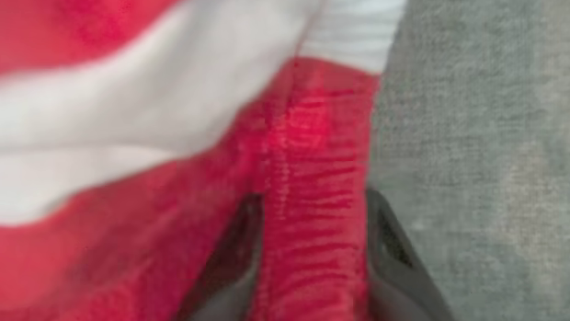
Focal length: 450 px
Is distance camera to pixel (458, 212) smaller than 20 cm?
yes
Is distance camera to pixel (486, 117) smaller than 4.3 cm?
no
Is distance camera to pixel (484, 13) smaller than 20 cm?
yes
Is distance camera to pixel (522, 32) smaller than 3.9 cm?
no
Is distance camera to pixel (568, 59) smaller than 6.2 cm?
no
Is distance camera to pixel (466, 269) smaller than 5 cm?
no
Any idea how far pixel (458, 212) is from pixel (562, 120) in cm? Round it. Tell me briefly.
Just about 3 cm.
Is pixel (562, 120) nearer than 5 cm to the camera or not?
no
